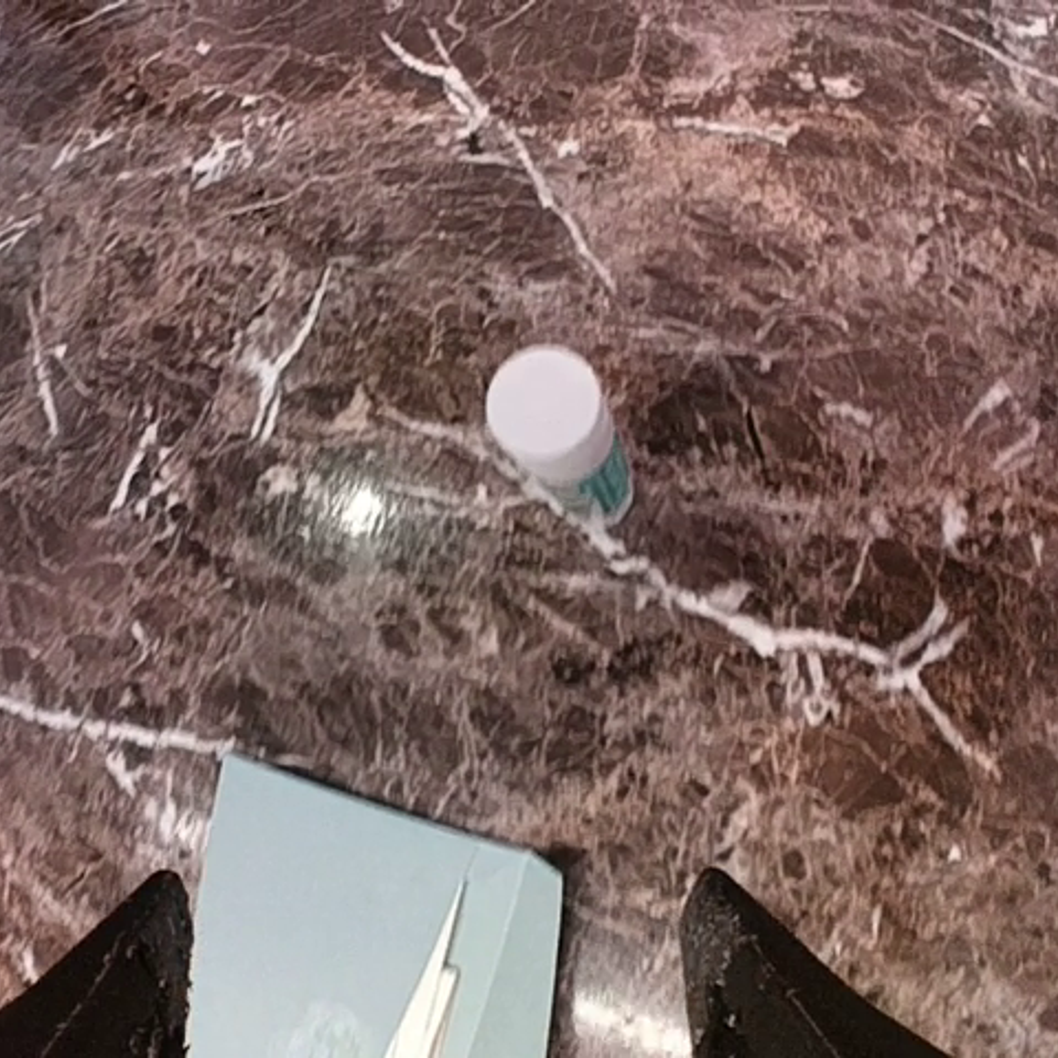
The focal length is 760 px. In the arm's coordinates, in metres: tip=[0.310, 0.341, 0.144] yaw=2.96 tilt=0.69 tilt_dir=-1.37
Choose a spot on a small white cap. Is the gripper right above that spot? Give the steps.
Small white cap: at (549, 419)
Where the gripper would land: (565, 779)
Offset right in the image ≈ 0.011 m (measured parallel to the ground, though from here the point appears left of the landing spot)
Offset up in the image ≈ 0.081 m
Image right, in the arm's axes = (cos(yaw), sin(yaw)) = (cos(2.96), sin(2.96)) = (-0.984, 0.181)
Image up, in the arm's axes = (-sin(yaw), cos(yaw)) = (-0.181, -0.984)
Move = offset right * image right + offset up * image up = 0.011 * (-0.984, 0.181) + 0.081 * (-0.181, -0.984) = (-0.025, -0.078) m
New position = tip + move = (0.310, 0.341) + (-0.025, -0.078) = (0.285, 0.263) m
Length of the move = sqrt((-0.025)^2 + (-0.078)^2) = 0.082 m
Lined up (within 0.02 m)? 0.082 >= 0.02, so no
